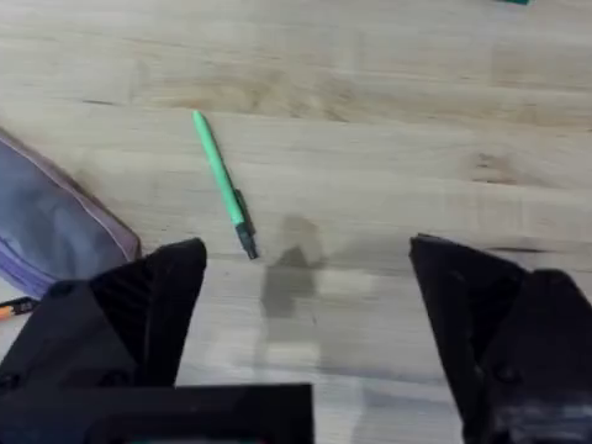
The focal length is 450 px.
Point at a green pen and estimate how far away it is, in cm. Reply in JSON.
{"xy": [232, 196], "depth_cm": 40.4}
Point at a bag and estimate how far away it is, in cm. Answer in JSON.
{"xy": [12, 210], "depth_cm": 33.4}
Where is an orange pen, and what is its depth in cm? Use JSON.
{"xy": [16, 307], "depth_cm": 39.7}
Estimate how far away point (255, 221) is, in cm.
40.8
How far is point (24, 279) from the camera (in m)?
0.324
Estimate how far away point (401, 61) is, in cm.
42.2
